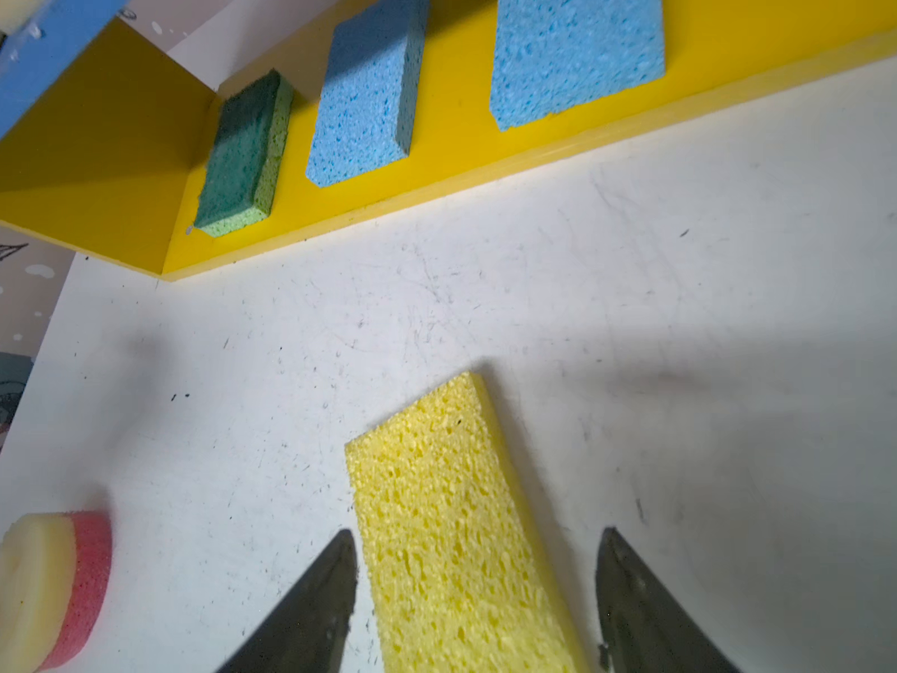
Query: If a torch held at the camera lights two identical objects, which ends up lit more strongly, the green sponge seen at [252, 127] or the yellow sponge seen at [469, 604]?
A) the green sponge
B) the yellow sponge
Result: B) the yellow sponge
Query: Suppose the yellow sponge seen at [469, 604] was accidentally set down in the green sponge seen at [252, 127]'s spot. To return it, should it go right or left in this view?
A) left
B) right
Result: B) right
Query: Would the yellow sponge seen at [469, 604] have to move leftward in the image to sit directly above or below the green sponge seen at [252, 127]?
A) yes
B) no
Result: A) yes
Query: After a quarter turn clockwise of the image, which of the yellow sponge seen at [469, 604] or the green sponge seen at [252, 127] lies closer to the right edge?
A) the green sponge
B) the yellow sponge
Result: A) the green sponge
